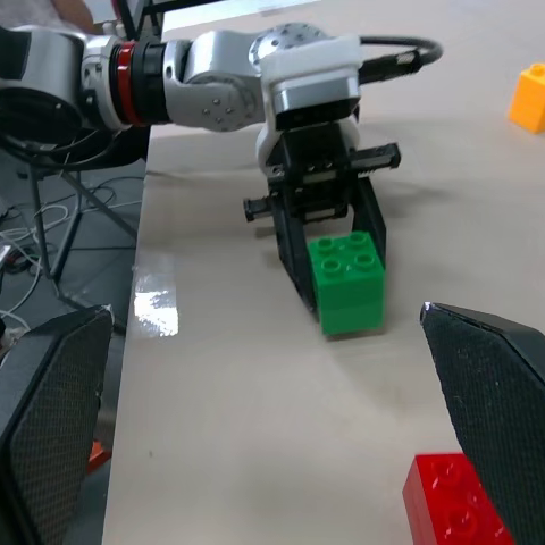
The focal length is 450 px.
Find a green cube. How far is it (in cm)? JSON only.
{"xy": [348, 269], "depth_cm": 21.7}
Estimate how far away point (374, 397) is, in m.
0.210
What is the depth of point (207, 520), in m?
0.186
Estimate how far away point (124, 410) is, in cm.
22.9
